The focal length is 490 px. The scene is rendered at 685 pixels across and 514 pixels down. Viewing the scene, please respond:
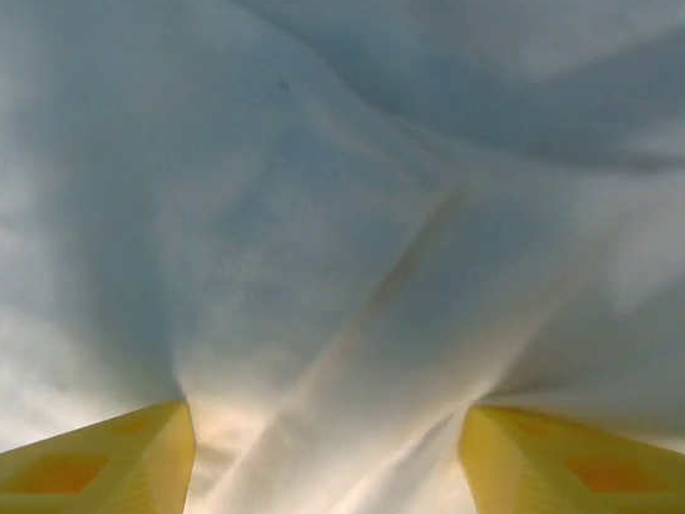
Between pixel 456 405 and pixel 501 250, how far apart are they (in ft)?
0.101

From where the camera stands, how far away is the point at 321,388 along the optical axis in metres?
0.089

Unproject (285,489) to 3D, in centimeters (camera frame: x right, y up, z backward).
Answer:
(-1.2, -4.7, -9.9)

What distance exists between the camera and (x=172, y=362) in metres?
0.091

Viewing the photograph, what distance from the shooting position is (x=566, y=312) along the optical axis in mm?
79

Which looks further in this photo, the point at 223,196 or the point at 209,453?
the point at 209,453

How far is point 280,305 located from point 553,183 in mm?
46

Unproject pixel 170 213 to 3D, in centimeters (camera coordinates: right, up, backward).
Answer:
(-2.9, 0.7, -8.1)

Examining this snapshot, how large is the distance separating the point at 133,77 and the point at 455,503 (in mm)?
97

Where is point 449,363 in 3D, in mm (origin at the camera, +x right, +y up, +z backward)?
(18, -18, -83)

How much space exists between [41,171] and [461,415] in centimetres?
8.7

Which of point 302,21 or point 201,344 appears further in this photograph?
point 201,344

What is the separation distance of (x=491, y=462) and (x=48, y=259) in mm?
88

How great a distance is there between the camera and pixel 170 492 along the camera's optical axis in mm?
81

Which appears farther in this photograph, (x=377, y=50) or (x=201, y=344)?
(x=201, y=344)

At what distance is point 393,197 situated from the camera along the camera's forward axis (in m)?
0.073

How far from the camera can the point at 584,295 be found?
79 millimetres

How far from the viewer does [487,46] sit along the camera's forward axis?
0.211ft

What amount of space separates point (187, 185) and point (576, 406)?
7.5 centimetres

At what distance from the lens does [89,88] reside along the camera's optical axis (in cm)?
7.5

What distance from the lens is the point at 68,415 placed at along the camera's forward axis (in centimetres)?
10.2
